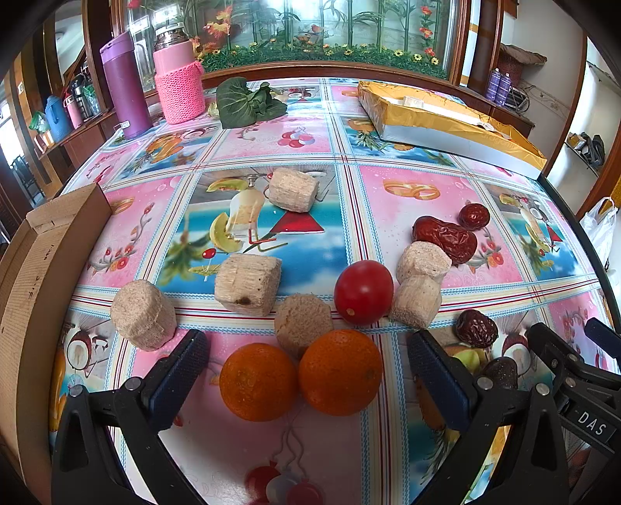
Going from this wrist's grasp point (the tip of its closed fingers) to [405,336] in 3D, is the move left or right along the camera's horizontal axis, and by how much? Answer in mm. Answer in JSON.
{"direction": "right", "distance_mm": 50}

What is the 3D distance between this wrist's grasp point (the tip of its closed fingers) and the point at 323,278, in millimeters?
27

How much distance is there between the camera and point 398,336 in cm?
11.3

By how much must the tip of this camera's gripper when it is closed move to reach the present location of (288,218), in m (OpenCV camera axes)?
(-0.014, -0.064, 0.032)

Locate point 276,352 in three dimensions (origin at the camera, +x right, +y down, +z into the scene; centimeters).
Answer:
(-1.3, 3.5, 8.7)

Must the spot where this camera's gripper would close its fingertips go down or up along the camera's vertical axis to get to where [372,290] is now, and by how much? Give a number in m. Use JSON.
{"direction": "up", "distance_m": 0.022}

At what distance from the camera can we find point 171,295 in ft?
0.414

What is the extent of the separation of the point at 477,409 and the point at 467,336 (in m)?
0.061

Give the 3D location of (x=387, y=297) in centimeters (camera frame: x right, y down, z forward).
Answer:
(3.5, 1.6, 10.2)

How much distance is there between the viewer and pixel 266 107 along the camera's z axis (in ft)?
0.958

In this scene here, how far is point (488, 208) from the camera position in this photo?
0.581ft

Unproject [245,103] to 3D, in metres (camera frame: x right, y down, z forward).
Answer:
(-0.086, -0.212, 0.262)

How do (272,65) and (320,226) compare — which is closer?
(320,226)

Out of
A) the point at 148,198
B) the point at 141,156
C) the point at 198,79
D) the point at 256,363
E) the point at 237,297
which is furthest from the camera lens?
the point at 198,79

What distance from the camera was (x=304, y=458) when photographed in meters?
0.078

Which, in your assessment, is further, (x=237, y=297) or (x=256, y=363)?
(x=237, y=297)

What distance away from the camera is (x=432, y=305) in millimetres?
100

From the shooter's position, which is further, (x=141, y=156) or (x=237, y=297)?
(x=141, y=156)

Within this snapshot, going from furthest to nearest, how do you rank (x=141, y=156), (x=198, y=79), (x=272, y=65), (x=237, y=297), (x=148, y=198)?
(x=272, y=65), (x=198, y=79), (x=141, y=156), (x=148, y=198), (x=237, y=297)

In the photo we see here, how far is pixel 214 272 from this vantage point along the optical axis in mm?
136

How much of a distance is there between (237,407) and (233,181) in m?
0.173

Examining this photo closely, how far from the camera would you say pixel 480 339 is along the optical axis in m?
0.097

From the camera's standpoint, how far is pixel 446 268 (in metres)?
0.114

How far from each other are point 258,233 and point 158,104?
56.5cm

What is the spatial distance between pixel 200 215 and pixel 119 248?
3.07 inches

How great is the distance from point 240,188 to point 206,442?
0.177m

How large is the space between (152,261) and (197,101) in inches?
12.60
